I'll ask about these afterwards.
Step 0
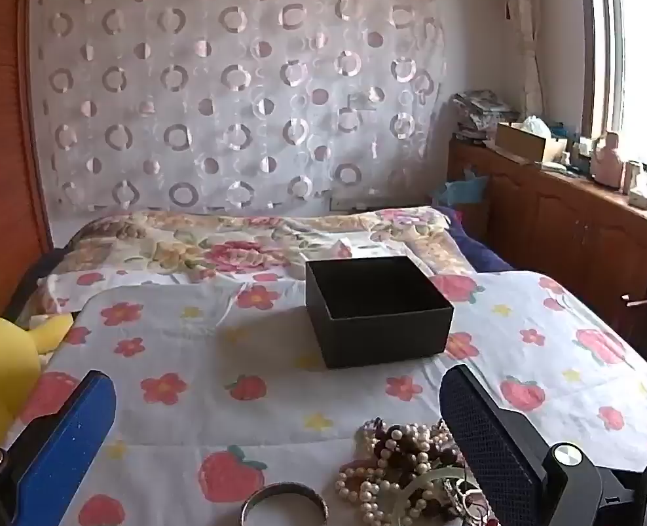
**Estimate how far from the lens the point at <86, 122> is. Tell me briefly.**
Around 1.80 metres.

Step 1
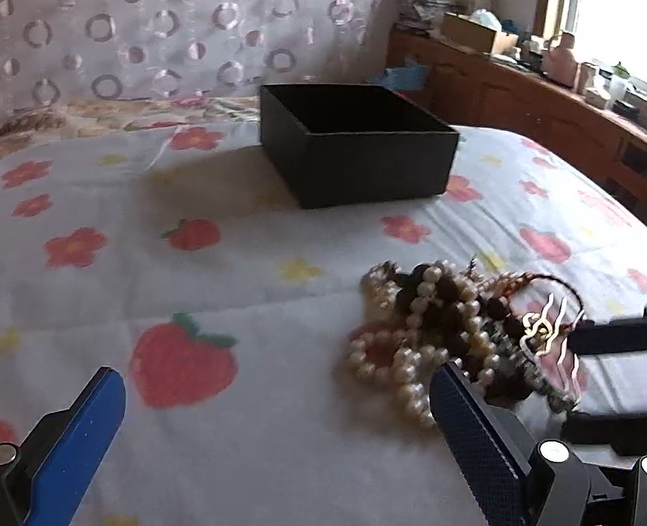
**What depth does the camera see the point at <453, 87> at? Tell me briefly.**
That's 1.76 metres.

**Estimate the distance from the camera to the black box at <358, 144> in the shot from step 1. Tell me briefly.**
Close to 0.26 metres.

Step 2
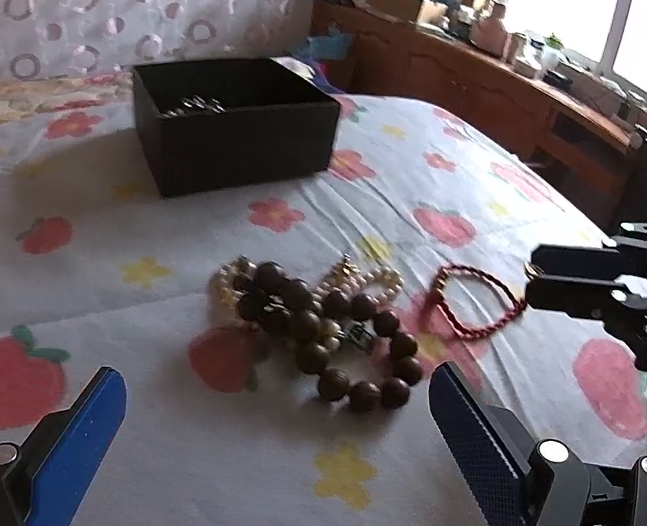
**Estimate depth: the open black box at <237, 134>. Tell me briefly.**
I'd say 0.24 metres.

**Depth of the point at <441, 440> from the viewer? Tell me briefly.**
Estimated at 0.16 metres.

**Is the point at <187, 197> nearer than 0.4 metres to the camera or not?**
yes

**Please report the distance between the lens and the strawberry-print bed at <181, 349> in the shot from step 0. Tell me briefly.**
Its depth is about 0.39 metres.

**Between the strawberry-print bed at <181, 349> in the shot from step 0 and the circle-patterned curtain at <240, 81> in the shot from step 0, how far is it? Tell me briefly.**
About 1.88 metres apart.

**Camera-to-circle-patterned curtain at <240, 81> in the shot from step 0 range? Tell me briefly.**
Looks like 1.93 metres.

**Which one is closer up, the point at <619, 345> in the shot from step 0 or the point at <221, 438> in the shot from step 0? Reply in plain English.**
The point at <221, 438> in the shot from step 0, by the look of it.

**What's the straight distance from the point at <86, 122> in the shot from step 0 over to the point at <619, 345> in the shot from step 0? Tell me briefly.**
About 2.32 metres.

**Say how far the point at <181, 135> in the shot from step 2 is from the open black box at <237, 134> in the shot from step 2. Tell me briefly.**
Looks like 0.04 metres.

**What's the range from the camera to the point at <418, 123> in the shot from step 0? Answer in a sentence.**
The camera is 2.22 metres from the point at <418, 123> in the shot from step 0.

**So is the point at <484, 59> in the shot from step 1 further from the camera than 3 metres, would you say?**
no

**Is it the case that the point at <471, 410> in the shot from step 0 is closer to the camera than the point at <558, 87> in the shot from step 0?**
yes

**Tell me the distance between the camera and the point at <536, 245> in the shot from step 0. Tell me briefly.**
Close to 1.70 metres.

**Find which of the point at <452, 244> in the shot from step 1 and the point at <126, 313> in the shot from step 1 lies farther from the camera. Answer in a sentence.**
The point at <452, 244> in the shot from step 1 is further.

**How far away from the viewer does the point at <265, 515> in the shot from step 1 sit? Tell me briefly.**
That's 0.12 metres.

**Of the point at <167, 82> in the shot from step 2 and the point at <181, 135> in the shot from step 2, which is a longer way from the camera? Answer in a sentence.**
The point at <167, 82> in the shot from step 2 is further away.

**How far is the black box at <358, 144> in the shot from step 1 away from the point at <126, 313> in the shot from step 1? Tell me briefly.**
About 0.18 metres apart.

